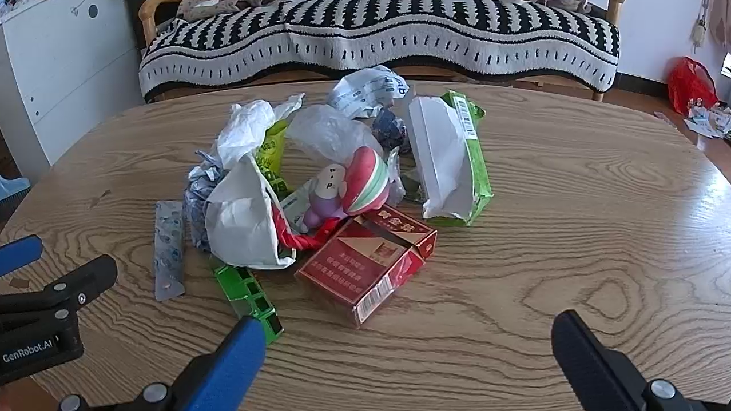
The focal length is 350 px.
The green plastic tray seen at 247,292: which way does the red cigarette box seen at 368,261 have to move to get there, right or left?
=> left
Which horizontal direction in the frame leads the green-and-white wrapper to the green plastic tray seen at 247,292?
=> left
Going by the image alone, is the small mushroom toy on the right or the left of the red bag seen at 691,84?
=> left
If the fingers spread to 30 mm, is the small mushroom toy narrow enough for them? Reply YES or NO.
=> NO
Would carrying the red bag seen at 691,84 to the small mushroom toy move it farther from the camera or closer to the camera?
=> closer
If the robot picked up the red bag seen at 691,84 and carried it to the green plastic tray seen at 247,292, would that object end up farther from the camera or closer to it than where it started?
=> closer
